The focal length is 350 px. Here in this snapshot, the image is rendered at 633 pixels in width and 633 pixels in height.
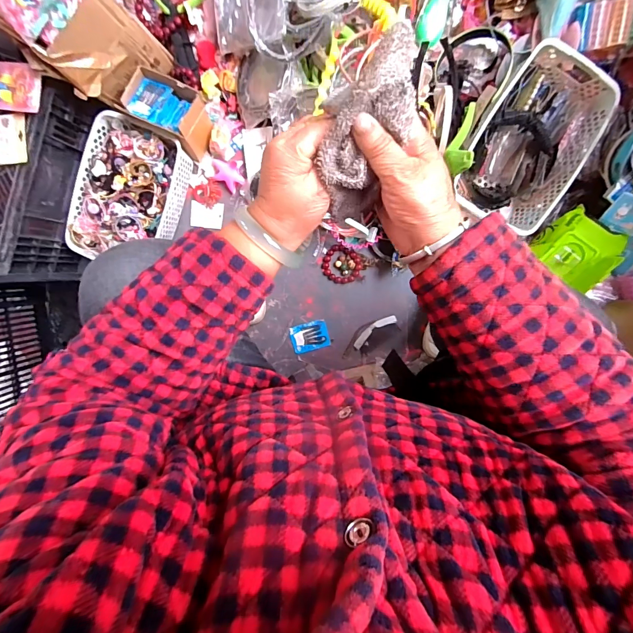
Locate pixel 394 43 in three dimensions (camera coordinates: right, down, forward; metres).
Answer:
(0.051, -0.179, 0.229)

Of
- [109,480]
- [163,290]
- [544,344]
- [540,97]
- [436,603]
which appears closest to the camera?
[436,603]

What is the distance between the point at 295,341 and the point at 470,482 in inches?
24.47

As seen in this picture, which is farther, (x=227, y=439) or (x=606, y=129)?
(x=606, y=129)

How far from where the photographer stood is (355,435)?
24.0 cm

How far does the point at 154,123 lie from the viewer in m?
0.673

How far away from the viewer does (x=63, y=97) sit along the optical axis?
0.667 metres

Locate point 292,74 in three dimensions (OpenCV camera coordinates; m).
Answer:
(-0.046, -0.467, 0.674)

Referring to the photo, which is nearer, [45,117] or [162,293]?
[162,293]

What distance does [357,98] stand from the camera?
9.23 inches

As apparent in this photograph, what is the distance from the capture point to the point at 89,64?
1.919ft

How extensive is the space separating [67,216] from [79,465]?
732 mm

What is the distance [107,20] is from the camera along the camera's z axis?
56.3 cm

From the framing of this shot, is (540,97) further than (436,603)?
Yes

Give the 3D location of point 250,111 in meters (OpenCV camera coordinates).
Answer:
(-0.137, -0.429, 0.731)

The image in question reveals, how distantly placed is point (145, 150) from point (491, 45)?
699 mm

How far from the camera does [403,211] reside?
262mm

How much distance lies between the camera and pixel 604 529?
0.176 m

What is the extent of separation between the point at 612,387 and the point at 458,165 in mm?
442

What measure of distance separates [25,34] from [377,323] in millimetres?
767

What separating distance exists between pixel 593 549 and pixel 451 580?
0.071 meters

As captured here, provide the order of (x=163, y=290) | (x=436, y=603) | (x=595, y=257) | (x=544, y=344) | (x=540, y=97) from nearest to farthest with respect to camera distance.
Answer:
(x=436, y=603) → (x=544, y=344) → (x=163, y=290) → (x=595, y=257) → (x=540, y=97)

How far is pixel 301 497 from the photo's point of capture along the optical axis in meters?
0.192
